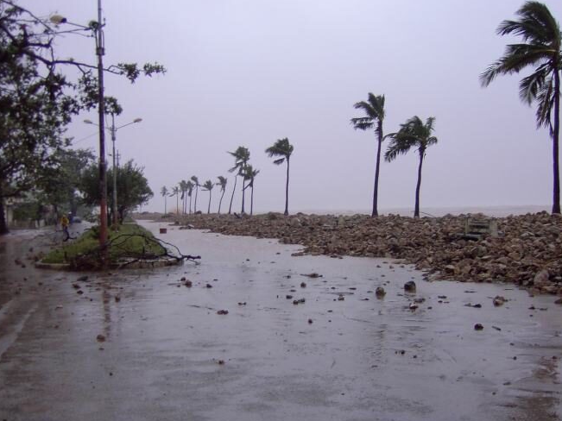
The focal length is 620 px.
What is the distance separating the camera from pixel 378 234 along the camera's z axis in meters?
30.2

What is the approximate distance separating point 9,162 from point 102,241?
96.0ft

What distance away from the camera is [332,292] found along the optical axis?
13943 mm

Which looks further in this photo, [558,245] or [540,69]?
[540,69]

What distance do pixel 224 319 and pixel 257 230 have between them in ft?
136

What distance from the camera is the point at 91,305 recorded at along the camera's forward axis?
1162 cm

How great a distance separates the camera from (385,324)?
383 inches

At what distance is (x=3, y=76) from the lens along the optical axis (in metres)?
18.4

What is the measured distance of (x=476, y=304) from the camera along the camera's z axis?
1193 centimetres

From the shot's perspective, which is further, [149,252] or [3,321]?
[149,252]

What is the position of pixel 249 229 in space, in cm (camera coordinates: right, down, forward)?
(-280, 168, 5537)

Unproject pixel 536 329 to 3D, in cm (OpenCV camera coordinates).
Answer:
(386, 180, 935)

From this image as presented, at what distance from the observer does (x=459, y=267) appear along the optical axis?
1740 centimetres

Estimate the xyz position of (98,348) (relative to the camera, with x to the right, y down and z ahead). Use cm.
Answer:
(-237, 179, 794)

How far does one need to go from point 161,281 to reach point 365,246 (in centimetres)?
1324

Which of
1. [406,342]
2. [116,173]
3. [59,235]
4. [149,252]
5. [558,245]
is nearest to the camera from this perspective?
[406,342]

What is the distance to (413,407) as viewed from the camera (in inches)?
217

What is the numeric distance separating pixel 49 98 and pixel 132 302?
876 cm

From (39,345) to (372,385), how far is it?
459 centimetres

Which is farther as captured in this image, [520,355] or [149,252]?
[149,252]

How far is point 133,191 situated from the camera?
58902 millimetres

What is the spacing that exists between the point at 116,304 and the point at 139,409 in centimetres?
679

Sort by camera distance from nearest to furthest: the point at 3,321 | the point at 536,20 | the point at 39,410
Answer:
the point at 39,410
the point at 3,321
the point at 536,20
